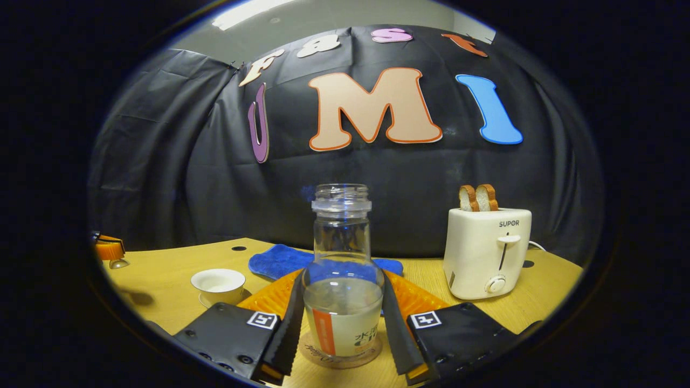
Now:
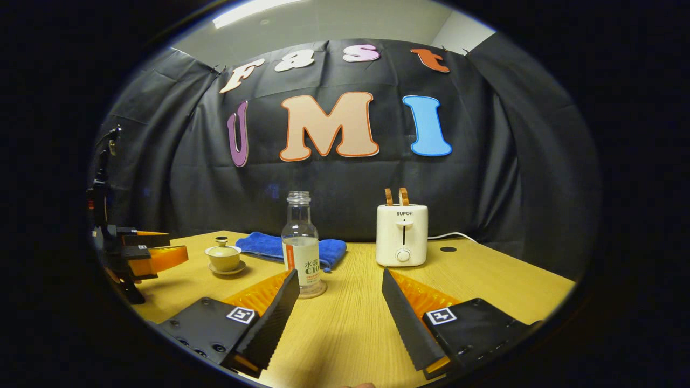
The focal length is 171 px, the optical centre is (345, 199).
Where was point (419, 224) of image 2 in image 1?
[522, 239]
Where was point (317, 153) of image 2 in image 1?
[360, 139]
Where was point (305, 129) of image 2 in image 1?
[341, 110]
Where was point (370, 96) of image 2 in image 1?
[417, 72]
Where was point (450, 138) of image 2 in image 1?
[517, 124]
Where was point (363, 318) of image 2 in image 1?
out of view
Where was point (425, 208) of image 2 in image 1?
[528, 214]
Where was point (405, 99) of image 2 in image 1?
[458, 78]
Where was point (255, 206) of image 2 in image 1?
[281, 210]
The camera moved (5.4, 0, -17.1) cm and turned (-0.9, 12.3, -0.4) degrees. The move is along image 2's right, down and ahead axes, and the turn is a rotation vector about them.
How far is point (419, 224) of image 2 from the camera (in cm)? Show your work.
In image 1: (522, 239)
Lens distortion: too large to triangulate
Depth by eye ≈ 37.1 cm
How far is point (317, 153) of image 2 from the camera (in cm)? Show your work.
In image 1: (360, 139)
Lens distortion: too large to triangulate
Depth by eye ≈ 62.6 cm
